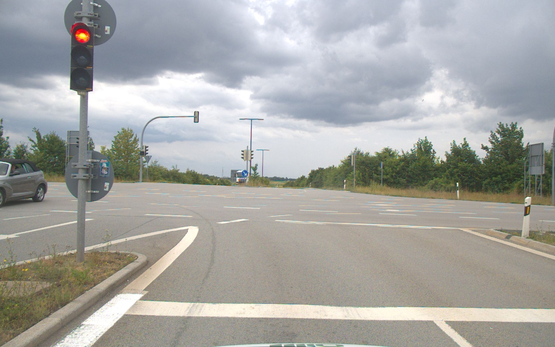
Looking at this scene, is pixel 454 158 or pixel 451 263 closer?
pixel 451 263

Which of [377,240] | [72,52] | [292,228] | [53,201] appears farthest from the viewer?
[53,201]

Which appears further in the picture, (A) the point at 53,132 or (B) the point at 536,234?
(A) the point at 53,132

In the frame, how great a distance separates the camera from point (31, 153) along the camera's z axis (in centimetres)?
4357

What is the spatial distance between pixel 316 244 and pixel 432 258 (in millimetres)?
2406

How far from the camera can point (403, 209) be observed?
64.2ft

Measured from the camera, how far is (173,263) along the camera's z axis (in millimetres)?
7481

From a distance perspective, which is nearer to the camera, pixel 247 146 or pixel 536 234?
pixel 536 234

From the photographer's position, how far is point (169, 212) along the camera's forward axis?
15280 millimetres

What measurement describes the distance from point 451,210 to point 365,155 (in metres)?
31.6

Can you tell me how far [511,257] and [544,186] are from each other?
33766mm

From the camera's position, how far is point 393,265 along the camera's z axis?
7812 mm

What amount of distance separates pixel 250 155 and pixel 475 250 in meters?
35.0

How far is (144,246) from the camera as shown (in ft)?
29.1

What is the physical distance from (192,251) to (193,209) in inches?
308

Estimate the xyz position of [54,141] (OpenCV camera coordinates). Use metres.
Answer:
(-22.20, -2.72, 45.44)

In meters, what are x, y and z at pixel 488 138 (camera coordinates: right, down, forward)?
(19.51, -2.94, 44.07)

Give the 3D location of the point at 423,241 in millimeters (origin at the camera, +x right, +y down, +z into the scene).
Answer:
(3204, 1534, 10540)

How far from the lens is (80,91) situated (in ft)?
21.8

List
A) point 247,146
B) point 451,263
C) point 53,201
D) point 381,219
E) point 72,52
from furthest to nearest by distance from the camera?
1. point 247,146
2. point 53,201
3. point 381,219
4. point 451,263
5. point 72,52

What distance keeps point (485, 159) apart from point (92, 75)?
4178cm

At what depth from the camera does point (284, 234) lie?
36.5ft

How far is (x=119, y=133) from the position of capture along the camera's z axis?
161 ft
